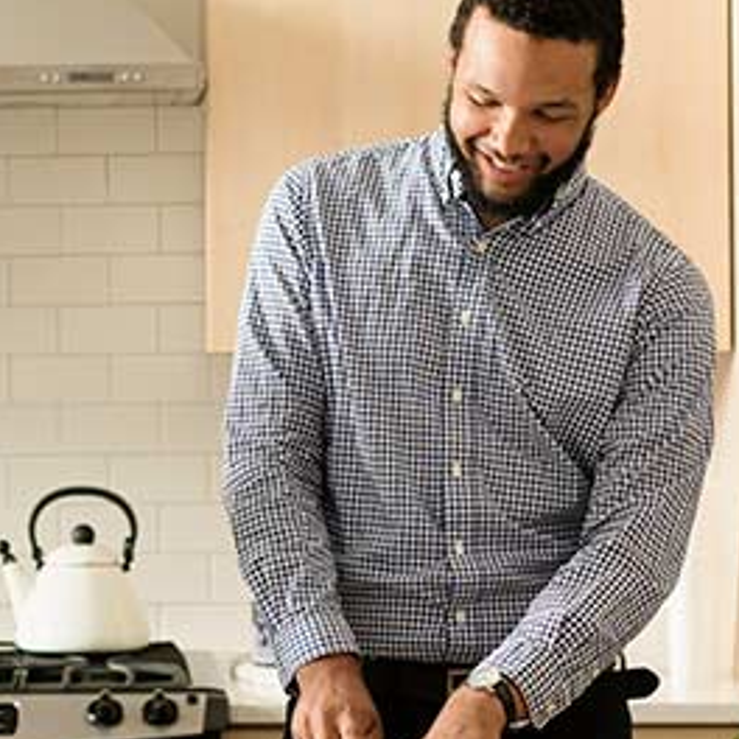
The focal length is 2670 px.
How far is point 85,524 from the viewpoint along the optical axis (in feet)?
14.4

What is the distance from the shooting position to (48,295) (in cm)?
458

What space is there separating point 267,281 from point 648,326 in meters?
0.42

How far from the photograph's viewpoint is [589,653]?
273 centimetres

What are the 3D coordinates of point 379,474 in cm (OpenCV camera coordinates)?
(1, 11, 292)

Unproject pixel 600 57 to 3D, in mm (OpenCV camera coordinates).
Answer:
(241, -326, 2803)

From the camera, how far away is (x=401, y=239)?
116 inches

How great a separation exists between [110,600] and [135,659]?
10 cm

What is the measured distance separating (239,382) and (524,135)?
0.44m

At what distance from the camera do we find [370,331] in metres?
2.94

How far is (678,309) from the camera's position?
2929mm

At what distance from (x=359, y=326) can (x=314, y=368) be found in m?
0.07

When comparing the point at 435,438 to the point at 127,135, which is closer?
the point at 435,438

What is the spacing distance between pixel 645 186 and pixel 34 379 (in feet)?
3.64

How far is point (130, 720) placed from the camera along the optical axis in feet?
12.7

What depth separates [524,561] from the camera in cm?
292

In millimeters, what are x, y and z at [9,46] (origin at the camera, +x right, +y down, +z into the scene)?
(-559, -503, 4117)

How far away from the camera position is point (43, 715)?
3.88 meters

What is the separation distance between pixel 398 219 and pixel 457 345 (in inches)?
6.1

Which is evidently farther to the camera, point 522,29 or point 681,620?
point 681,620
